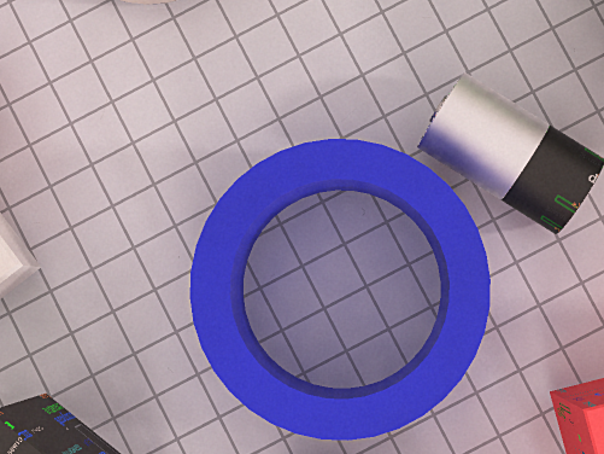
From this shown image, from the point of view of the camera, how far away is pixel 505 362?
46.8cm

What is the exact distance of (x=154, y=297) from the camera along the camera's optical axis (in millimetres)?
476

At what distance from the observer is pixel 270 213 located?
454 mm

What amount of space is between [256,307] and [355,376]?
46 mm

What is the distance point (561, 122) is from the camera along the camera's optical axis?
0.472 metres

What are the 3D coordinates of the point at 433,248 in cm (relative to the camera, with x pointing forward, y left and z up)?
(46.3, -5.0, -0.8)

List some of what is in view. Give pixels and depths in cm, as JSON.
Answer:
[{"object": "battery", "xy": [511, 153], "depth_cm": 43.9}]

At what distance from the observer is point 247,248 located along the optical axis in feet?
1.504

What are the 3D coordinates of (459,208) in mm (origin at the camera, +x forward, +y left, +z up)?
(424, -55, 6)

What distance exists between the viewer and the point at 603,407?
1.291 ft

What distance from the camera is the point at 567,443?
0.454 m

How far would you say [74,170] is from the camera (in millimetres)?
480
